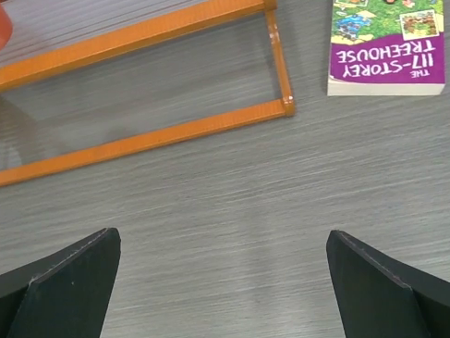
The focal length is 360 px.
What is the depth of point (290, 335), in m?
0.384
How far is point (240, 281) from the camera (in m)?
0.413
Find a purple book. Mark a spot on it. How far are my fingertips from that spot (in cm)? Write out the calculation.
Where the fingertips would meet: at (221, 237), depth ≈ 14.9 cm
Purple book: at (385, 32), depth ≈ 43.2 cm
Ahead = object depth - fingertip depth = 43.2 - 14.9 = 28.3 cm
Right of the fingertips ≈ 19.3 cm
Down from the fingertips ≈ -21.2 cm
Total distance = √(ahead² + right² + down²) = √(28.3² + 19.3² + (-21.2)²) = 40.3 cm
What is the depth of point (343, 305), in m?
0.129
